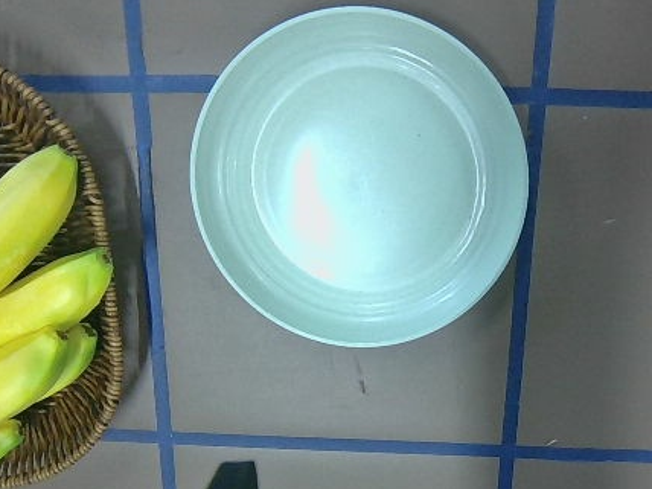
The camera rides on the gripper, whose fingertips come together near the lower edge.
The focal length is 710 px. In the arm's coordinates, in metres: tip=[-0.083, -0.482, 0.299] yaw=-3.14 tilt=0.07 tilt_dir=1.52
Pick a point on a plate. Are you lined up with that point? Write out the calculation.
Plate: pixel (358, 174)
Going straight down, the gripper lands at: (451, 232)
Offset right in the image ≈ -0.055 m
Offset up in the image ≈ 0.036 m
Image right, in the arm's axes = (cos(yaw), sin(yaw)) = (cos(-3.14), sin(-3.14)) = (-1.000, -0.002)
Image up, in the arm's axes = (-sin(yaw), cos(yaw)) = (0.002, -1.000)
Move = offset right × image right + offset up × image up = -0.055 × (-1.000, -0.002) + 0.036 × (0.002, -1.000) = (0.055, -0.036) m
New position = tip + move = (-0.083, -0.482) + (0.055, -0.036) = (-0.028, -0.518) m
Length of the move = √(0.055² + (-0.036)²) = 0.066 m
Lined up (within 0.02 m)? 0.066 ≥ 0.02, so no
